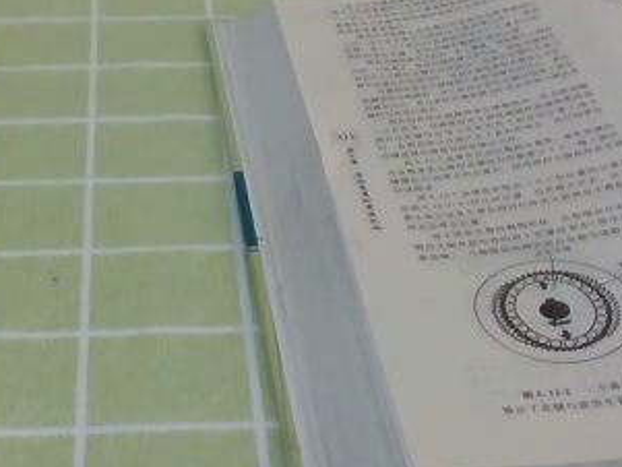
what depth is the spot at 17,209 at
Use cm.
It's roughly 41.8cm from the lens.
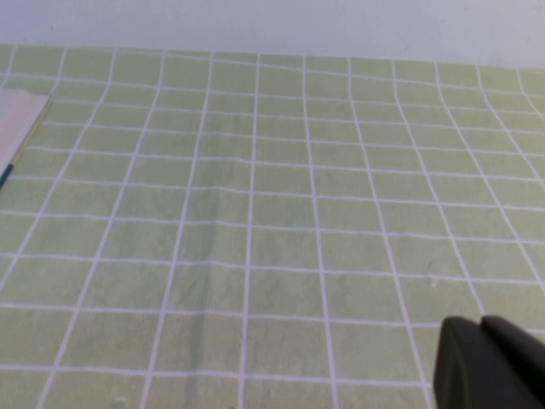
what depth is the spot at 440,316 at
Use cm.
It's roughly 31.8cm from the lens.
